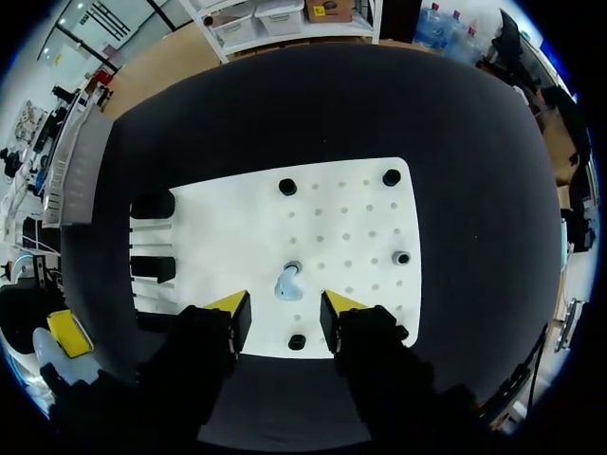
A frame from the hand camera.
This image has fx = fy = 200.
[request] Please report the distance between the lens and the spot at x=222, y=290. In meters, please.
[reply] 0.156 meters.
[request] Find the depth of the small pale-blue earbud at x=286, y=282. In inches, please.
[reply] About 4.6 inches.
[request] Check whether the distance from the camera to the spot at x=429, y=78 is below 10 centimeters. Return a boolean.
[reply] false
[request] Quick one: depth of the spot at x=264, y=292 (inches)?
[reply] Roughly 5.9 inches.
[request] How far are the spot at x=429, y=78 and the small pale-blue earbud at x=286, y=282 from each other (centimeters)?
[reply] Best guess: 27.1 centimeters.
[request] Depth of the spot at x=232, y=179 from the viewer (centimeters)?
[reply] Roughly 16.6 centimeters from the viewpoint.
